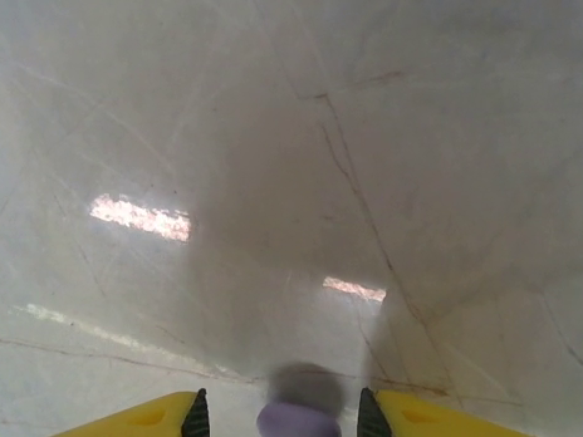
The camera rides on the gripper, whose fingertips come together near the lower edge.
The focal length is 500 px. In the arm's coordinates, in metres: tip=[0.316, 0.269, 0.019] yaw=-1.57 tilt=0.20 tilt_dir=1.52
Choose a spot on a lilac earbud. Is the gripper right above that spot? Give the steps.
Lilac earbud: at (300, 436)
Spot straight below the gripper: (282, 416)
Error right in the picture ~ 0.004 m
Error up in the picture ~ -0.001 m
Picture right, in the arm's axes = (cos(yaw), sin(yaw)) = (cos(-1.57), sin(-1.57)) = (0.001, -1.000)
Picture up, in the arm's axes = (-sin(yaw), cos(yaw)) = (1.000, 0.001)
Move = error right * picture right + error up * picture up = 0.004 * (0.001, -1.000) + (-0.001) * (1.000, 0.001) = (-0.001, -0.004) m
Target = tip + move = (0.316, 0.269) + (-0.001, -0.004) = (0.315, 0.265) m
Distance to move = sqrt((-0.001)**2 + (-0.004)**2) = 0.004 m
Lined up (within 0.02 m)? 0.004 < 0.02, so yes
